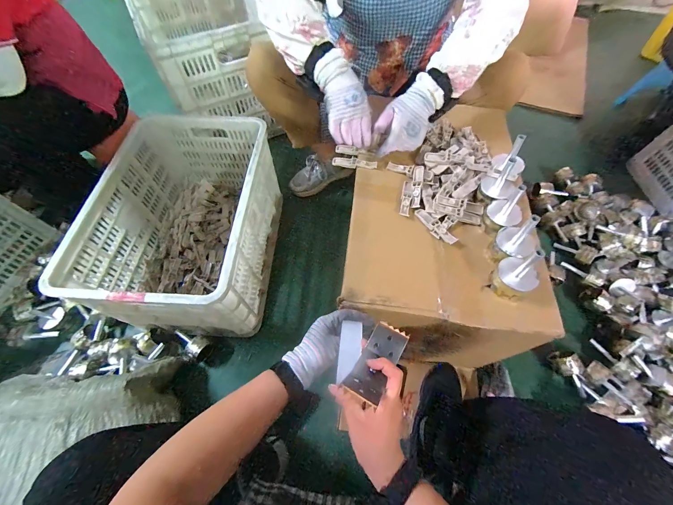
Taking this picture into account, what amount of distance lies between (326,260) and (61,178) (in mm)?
995

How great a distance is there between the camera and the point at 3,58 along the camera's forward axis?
60.6cm

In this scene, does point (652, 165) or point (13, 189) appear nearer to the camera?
point (13, 189)

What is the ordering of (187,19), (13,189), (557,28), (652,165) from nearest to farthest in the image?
(13,189) < (652,165) < (187,19) < (557,28)

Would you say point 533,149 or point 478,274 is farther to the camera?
point 533,149

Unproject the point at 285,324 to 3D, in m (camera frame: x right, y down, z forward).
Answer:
(-0.151, 0.213, 0.836)

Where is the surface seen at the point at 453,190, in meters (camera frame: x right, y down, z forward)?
(0.240, -0.125, 0.579)

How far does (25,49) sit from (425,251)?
40.05 inches

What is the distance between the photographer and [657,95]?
3.709ft

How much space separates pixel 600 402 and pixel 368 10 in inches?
41.93

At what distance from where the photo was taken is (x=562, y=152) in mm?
1497

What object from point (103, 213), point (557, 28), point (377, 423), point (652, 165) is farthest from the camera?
point (557, 28)

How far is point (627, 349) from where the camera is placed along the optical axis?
71.9cm

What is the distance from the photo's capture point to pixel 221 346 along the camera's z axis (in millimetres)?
761

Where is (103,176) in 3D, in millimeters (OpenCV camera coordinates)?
(-561, -183, 683)

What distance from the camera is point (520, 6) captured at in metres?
0.558

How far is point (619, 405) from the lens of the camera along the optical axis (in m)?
0.659

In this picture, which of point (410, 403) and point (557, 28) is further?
point (557, 28)

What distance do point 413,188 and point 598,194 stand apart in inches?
34.25

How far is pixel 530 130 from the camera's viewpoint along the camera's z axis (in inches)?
63.31

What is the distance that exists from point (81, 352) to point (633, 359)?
1.436 meters

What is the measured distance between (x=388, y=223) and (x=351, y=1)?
52.8 cm

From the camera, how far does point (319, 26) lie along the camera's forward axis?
0.545m
